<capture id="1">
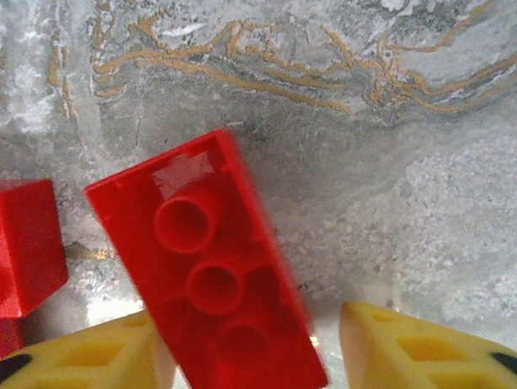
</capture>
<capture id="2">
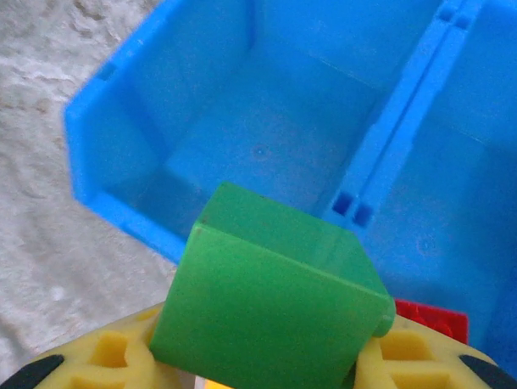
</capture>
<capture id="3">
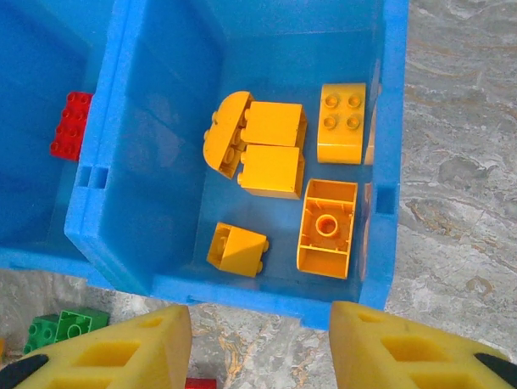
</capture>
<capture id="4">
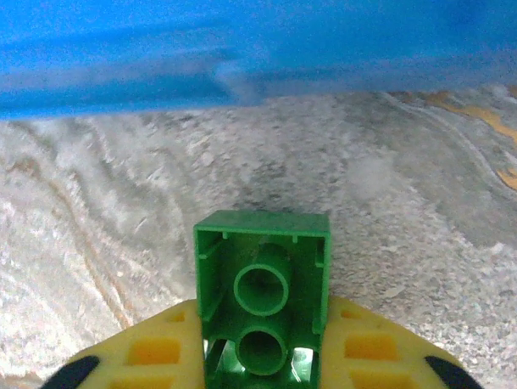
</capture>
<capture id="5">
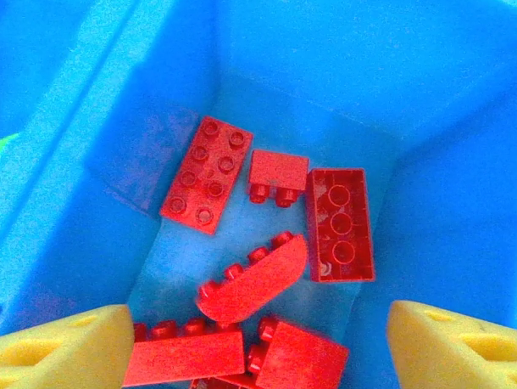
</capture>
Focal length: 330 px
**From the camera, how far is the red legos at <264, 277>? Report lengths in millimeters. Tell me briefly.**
161 mm.

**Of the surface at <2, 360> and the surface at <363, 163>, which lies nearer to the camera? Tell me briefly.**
The surface at <2, 360>, by the look of it.

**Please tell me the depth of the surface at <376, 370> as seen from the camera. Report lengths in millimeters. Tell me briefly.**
Its depth is about 151 mm.

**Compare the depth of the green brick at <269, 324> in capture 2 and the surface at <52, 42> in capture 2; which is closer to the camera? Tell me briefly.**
It looks like the green brick at <269, 324> in capture 2 is nearer.

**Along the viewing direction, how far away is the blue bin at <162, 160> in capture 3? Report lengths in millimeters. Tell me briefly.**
Depth: 218 mm.

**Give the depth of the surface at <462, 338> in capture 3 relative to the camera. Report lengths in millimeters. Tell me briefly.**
69 mm, roughly.

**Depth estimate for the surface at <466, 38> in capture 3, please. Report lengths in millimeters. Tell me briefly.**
Estimated at 249 mm.

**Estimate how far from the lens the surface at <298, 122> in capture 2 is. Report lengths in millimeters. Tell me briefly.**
That's 291 mm.

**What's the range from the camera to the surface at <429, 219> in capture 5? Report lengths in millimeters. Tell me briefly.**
Roughly 154 mm from the viewpoint.

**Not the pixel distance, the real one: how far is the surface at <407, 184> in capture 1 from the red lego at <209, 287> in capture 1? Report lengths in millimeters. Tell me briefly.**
Somewhere around 58 mm.

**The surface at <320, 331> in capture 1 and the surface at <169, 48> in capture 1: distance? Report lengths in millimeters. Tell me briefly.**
About 90 mm apart.

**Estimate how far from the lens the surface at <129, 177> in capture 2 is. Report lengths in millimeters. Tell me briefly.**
The camera is 242 mm from the surface at <129, 177> in capture 2.

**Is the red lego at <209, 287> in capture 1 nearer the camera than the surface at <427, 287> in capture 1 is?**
Yes.

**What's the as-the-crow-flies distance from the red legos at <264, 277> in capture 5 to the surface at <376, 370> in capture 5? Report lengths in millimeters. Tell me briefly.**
That's roughly 66 mm.

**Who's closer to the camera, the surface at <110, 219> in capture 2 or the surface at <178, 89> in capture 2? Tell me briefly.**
The surface at <110, 219> in capture 2 is nearer the lens.

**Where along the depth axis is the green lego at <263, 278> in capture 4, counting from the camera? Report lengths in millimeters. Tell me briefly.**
Somewhere near 91 mm.

